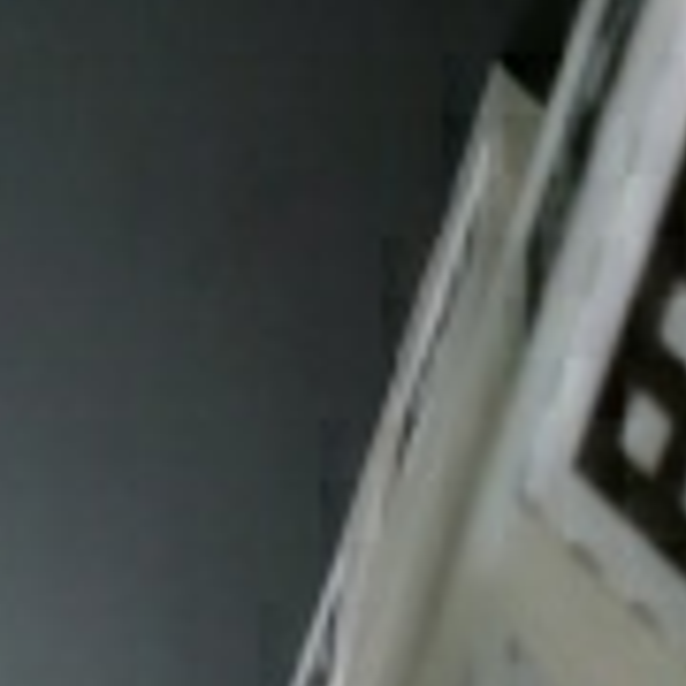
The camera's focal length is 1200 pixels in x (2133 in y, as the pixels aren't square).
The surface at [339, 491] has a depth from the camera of 18cm.
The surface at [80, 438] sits 18cm from the camera.
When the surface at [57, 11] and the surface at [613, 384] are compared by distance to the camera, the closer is the surface at [613, 384].
